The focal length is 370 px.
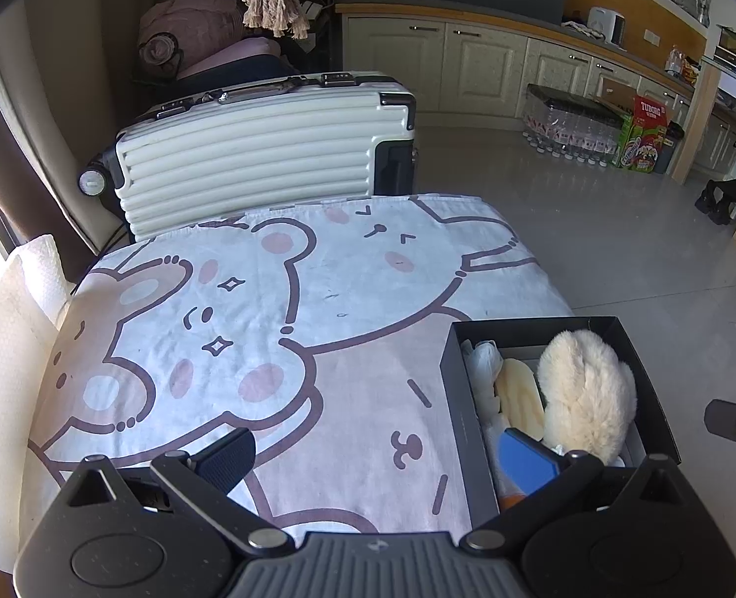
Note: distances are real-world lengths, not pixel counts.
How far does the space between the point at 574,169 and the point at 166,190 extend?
134.0cm

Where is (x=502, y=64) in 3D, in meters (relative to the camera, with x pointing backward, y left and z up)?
(-1.178, -0.513, 0.946)

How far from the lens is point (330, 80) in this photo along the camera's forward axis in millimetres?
528

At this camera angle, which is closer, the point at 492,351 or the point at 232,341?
the point at 492,351

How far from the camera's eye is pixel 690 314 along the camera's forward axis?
68.7 centimetres

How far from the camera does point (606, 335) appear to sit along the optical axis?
0.350 m

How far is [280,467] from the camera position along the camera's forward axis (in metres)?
0.296

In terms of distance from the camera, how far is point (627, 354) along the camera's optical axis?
31.4 centimetres

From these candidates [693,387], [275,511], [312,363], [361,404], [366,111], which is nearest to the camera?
[275,511]

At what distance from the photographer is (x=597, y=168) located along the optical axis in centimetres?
124.5

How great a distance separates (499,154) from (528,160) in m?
0.112

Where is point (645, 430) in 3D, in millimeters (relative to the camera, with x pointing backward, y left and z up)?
(-273, -277, -121)

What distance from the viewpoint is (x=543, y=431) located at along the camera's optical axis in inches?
11.46

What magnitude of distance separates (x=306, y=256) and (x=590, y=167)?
1320mm

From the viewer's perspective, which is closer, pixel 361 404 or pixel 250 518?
pixel 250 518

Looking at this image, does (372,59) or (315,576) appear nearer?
(315,576)

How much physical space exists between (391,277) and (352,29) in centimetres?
108.1

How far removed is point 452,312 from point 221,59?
649mm

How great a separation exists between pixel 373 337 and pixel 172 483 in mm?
331

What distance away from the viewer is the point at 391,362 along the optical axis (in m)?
0.374

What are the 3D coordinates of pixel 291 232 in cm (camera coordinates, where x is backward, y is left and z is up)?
(-53.2, 11.1, 9.9)

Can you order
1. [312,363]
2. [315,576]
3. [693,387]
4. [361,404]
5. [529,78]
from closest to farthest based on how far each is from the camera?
[315,576] < [361,404] < [312,363] < [693,387] < [529,78]

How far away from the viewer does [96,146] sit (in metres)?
0.499
